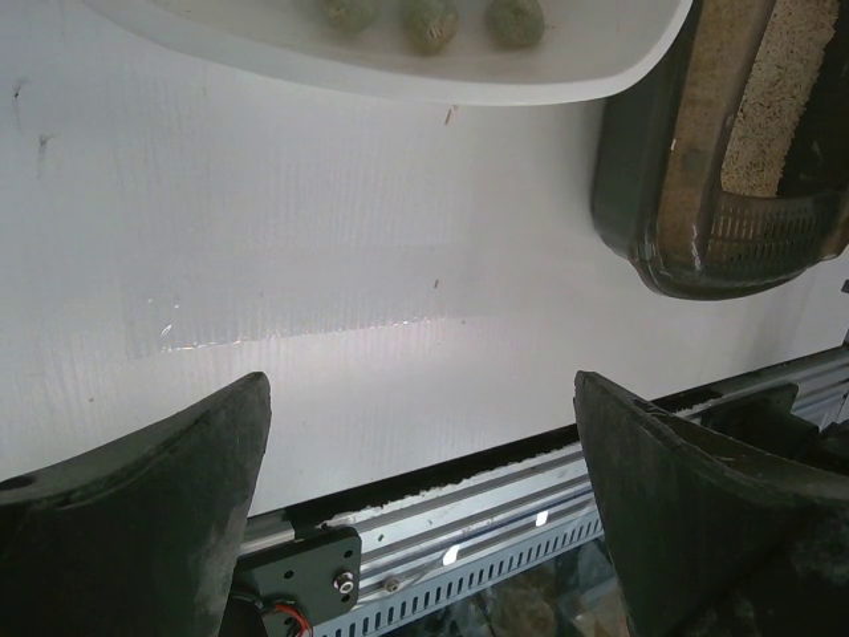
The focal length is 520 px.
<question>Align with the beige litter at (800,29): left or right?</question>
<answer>right</answer>
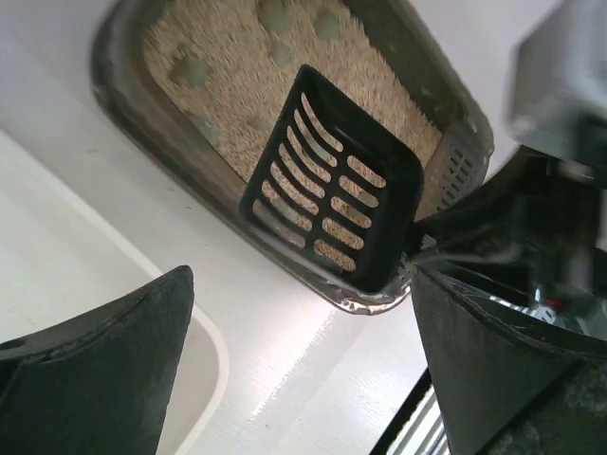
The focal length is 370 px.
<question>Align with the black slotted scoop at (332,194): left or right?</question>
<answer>right</answer>
